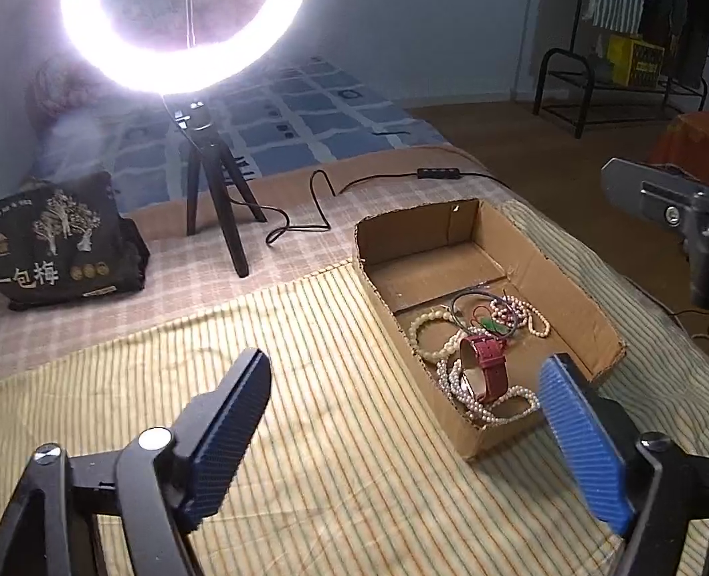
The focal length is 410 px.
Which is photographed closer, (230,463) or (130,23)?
(230,463)

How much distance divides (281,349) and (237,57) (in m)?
0.301

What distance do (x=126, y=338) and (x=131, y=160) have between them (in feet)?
1.762

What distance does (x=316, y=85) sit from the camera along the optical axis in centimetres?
113.8

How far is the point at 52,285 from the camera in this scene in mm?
412

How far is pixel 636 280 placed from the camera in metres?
0.936

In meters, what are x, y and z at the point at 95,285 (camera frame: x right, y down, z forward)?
(-0.314, 0.005, 0.428)

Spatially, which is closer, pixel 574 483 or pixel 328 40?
pixel 574 483

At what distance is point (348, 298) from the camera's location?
1.457 feet

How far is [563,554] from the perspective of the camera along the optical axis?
233 millimetres

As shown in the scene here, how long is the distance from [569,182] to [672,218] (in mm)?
1465

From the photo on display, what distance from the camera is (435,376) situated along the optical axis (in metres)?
0.361

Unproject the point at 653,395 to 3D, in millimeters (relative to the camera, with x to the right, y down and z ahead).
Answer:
(292, 117, 324)

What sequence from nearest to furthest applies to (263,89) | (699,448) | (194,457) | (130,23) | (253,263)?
(194,457) → (699,448) → (130,23) → (253,263) → (263,89)

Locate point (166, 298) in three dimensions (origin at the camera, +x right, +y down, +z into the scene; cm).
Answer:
(-22.0, 1.6, 44.9)

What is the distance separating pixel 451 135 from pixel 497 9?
0.811 metres

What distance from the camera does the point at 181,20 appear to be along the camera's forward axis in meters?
0.322

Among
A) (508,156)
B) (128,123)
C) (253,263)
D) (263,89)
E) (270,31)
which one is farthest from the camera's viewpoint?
(508,156)

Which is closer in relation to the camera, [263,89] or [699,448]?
[699,448]

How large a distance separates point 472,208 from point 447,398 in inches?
10.66

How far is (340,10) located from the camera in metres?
1.457

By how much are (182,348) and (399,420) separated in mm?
224

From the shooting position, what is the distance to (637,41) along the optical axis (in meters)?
1.473
